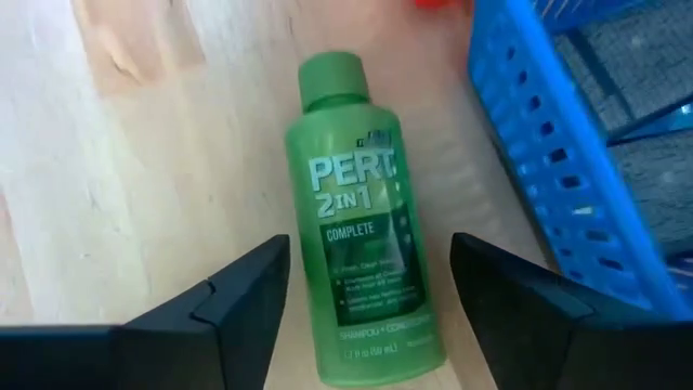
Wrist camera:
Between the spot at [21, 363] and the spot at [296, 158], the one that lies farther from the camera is the spot at [296, 158].
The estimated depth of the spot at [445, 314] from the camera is 12 cm.
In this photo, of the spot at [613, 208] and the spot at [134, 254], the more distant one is the spot at [134, 254].
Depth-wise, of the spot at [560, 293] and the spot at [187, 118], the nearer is the spot at [560, 293].
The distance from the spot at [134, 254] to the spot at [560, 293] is 13 cm.
